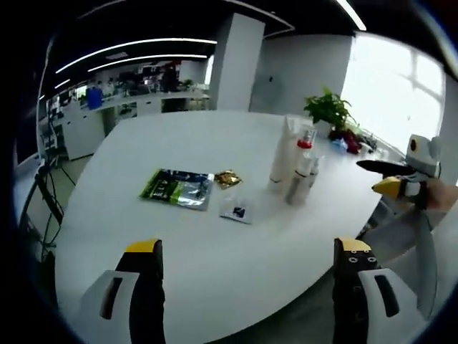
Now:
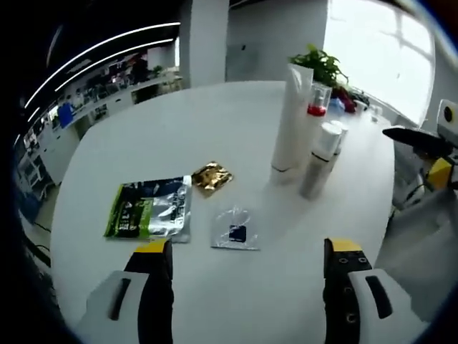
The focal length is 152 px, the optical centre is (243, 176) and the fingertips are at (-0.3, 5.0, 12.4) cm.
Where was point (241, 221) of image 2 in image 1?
[242, 206]
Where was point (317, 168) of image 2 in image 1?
[297, 181]
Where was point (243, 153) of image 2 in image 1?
[252, 169]
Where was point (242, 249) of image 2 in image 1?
[240, 221]
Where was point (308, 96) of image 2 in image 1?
[298, 134]
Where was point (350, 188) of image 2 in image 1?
[329, 204]
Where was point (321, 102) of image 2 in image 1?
[309, 139]
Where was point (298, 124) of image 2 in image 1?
[288, 151]
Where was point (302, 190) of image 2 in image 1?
[287, 196]
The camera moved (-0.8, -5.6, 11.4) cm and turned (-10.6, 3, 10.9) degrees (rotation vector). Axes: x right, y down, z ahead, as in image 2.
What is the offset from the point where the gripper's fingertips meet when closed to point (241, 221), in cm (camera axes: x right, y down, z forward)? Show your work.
In image 1: (242, 206)
Lens distortion: small
Without the rotation = (242, 206) rotated by (10.6, -3, -10.9) degrees = (237, 178)
Parallax in y = 178 − 221 = -43 px
Pixels from centre = 178 − 176 = 2 px
Depth = (focal length × move down − pixels from centre × move ahead) / parallax = (152 × (-5.6) − 2 × 11.4) / (-43) = (-851.2 − 22.8) / (-43) = -874 / (-43) = 20.3 cm
Right of the camera ≈ -0.3 cm
Down from the camera ≈ 6.2 cm
Offset = (right, down, depth) − fingertips = (-0.3, 6.2, 20.3) − (-0.3, 5.0, 12.4) = (0.0, 1.2, 7.9) cm
Would the fingertips close on that exact spot? no
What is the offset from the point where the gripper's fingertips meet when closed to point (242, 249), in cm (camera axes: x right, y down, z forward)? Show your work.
In image 1: (240, 221)
Lens distortion: small
Without the rotation = (240, 221) rotated by (10.6, -3, -10.9) degrees = (238, 192)
Parallax in y = 192 − 249 = -57 px
Pixels from centre = 192 − 176 = 16 px
Depth = (focal length × move down − pixels from centre × move ahead) / parallax = (152 × (-5.6) − 16 × 11.4) / (-57) = (-851.2 − 182.4) / (-57) = -1033.6 / (-57) = 18.1 cm
Right of the camera ≈ -0.1 cm
Down from the camera ≈ 9.4 cm
Offset = (right, down, depth) − fingertips = (-0.1, 9.4, 18.1) − (-0.3, 5.0, 12.4) = (0.2, 4.4, 5.7) cm
Would the fingertips close on that exact spot? no
